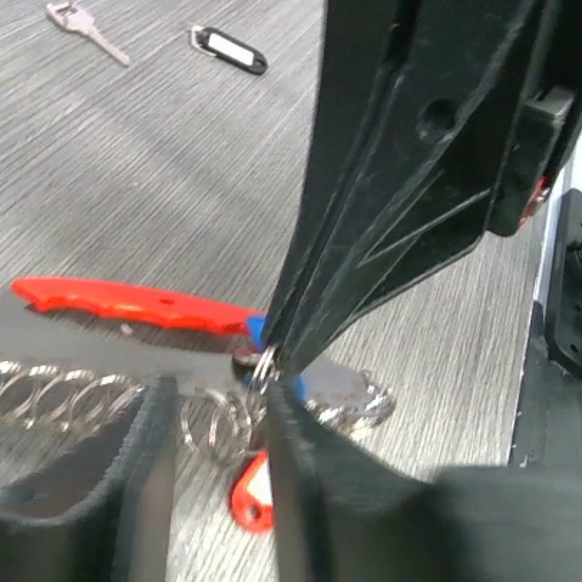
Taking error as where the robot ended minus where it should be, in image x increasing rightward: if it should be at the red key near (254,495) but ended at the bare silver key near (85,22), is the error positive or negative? negative
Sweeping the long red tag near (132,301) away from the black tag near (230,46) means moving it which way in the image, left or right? left
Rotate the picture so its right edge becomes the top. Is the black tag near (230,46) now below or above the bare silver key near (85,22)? above
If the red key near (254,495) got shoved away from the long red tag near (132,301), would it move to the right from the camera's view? yes
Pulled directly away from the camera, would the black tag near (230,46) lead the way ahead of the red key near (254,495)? yes
